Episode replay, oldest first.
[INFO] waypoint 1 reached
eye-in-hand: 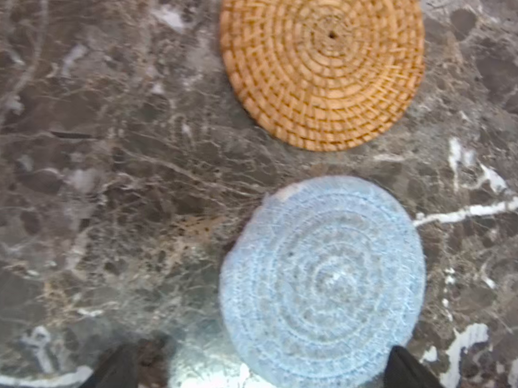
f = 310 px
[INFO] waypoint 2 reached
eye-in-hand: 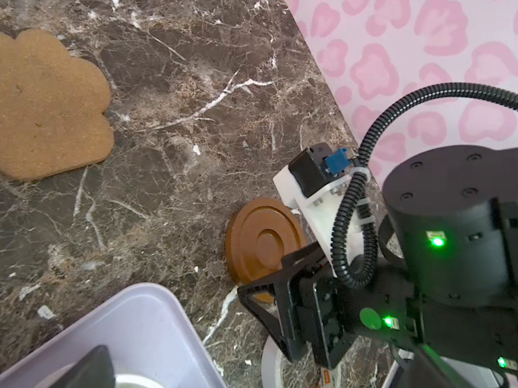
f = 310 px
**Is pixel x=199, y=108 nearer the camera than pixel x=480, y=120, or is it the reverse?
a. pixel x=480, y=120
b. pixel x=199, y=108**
b. pixel x=199, y=108

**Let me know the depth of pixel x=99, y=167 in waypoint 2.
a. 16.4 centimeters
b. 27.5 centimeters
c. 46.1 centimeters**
b. 27.5 centimeters

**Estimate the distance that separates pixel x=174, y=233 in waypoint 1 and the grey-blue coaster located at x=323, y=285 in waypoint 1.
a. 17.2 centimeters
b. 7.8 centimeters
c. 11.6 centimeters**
b. 7.8 centimeters

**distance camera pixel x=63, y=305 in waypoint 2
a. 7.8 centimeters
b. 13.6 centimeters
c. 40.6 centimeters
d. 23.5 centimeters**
d. 23.5 centimeters

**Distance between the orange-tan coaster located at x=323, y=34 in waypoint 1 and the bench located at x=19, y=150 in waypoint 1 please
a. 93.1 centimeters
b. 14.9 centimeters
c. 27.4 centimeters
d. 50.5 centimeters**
b. 14.9 centimeters

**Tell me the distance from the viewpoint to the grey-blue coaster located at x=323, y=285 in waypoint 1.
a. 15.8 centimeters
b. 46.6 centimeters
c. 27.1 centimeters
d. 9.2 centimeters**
a. 15.8 centimeters

